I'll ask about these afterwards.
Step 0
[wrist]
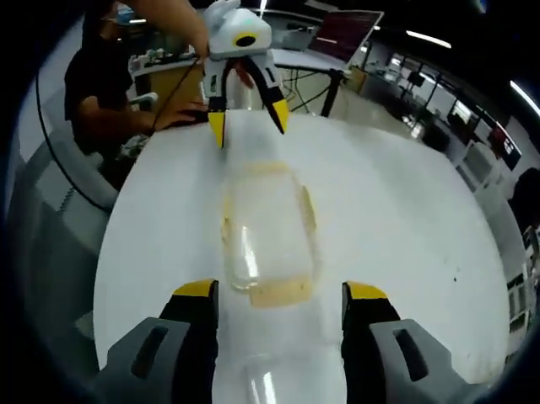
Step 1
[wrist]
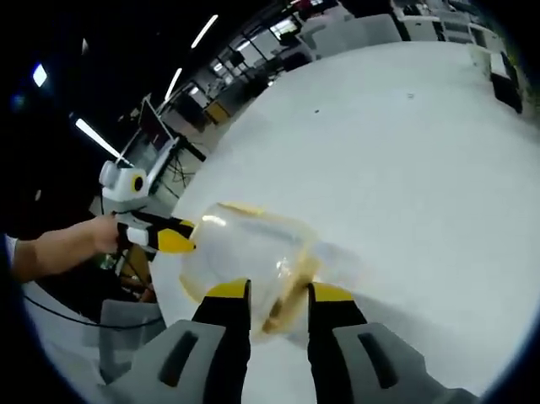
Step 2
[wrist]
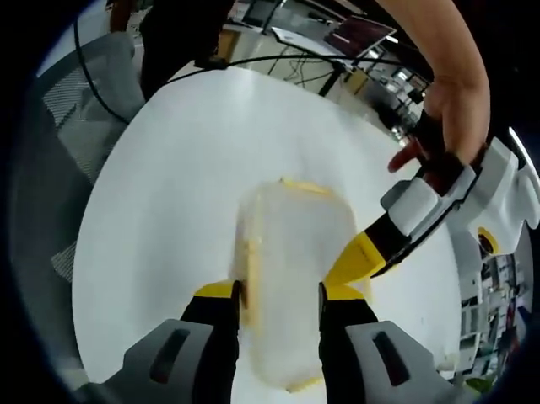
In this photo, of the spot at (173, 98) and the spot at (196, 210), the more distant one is the spot at (173, 98).
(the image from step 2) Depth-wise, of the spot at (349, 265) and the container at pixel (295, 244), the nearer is the spot at (349, 265).
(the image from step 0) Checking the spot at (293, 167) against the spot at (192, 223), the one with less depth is the spot at (192, 223).
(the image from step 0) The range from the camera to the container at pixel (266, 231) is 215 mm.
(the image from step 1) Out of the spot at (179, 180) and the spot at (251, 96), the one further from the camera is the spot at (251, 96).
